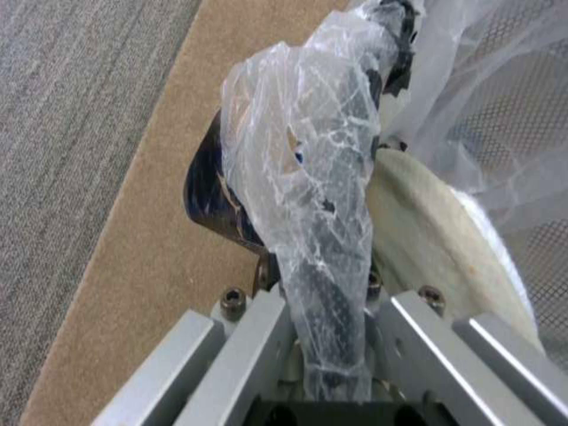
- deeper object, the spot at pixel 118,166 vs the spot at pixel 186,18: The spot at pixel 186,18
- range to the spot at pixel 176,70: 564 mm
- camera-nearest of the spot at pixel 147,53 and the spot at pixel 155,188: The spot at pixel 155,188
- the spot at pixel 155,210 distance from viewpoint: 474 mm
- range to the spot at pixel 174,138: 518 mm
